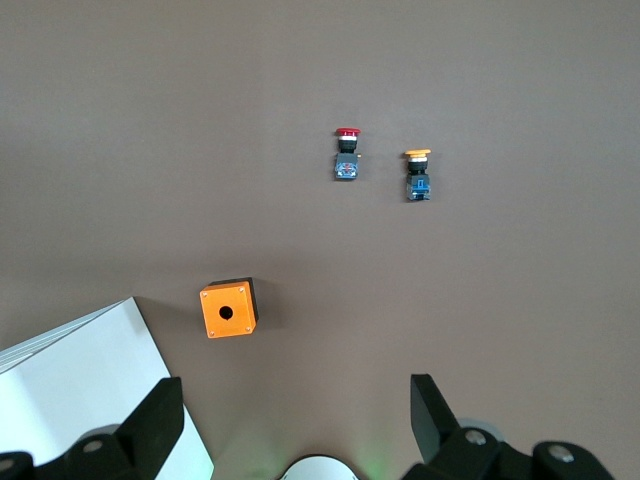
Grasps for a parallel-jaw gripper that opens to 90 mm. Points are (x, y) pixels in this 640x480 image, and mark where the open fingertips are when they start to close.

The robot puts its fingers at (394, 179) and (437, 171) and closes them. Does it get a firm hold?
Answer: Yes

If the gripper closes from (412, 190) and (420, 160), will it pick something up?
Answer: No

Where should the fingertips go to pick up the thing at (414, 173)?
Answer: [[401, 176], [431, 174]]

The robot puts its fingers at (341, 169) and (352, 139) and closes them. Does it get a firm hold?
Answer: No

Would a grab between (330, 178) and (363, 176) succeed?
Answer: Yes

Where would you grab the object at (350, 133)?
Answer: [[331, 154], [363, 154]]

